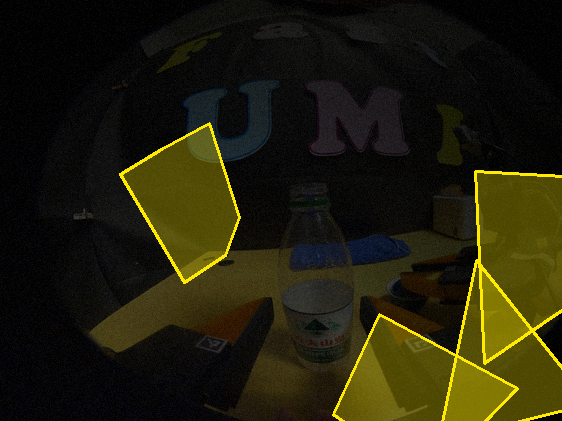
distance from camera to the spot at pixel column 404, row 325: 7.6 cm
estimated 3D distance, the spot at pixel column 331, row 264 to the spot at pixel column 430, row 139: 71.2 cm
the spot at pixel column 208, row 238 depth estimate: 63.6 cm
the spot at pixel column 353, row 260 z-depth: 44.7 cm
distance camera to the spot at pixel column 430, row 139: 48.9 cm
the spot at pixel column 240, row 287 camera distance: 40.0 cm
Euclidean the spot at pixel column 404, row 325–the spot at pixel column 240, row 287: 38.4 cm
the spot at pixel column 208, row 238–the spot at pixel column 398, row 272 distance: 59.9 cm
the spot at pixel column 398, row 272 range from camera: 34.8 cm
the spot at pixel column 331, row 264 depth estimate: 12.5 cm
